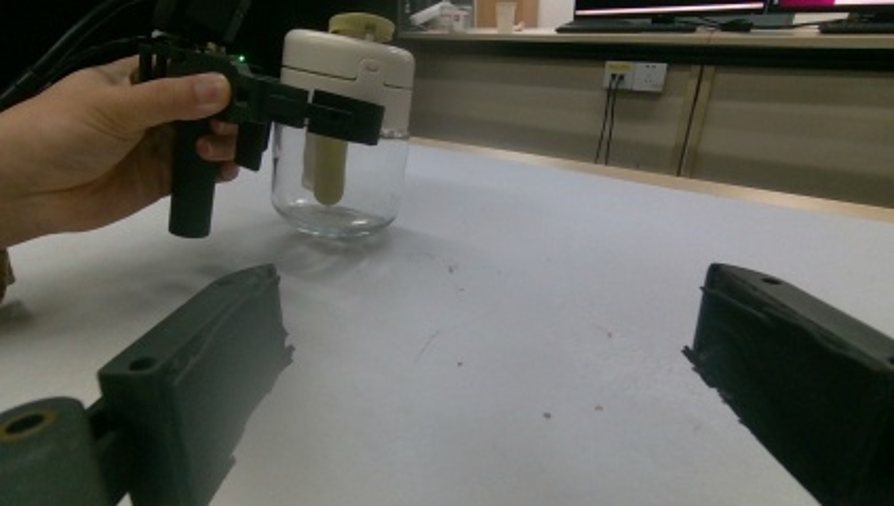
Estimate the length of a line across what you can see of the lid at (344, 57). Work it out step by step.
True size ~ 7.0 cm
Opposite edges: (286, 47), (412, 69)
Size in the image = sqrt((412 - 286)**2 + (69 - 47)**2) = 128 px
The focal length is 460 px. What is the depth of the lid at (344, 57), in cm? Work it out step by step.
Distance from the camera = focal length * true size / size in the image = 460 * 7.0 / 128 = 25.2 cm
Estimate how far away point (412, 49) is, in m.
1.667
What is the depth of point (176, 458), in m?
0.060
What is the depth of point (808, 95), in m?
1.174
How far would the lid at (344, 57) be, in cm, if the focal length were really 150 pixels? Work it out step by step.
Distance from the camera = focal length * true size / size in the image = 150 * 7.0 / 128 = 8.2 cm
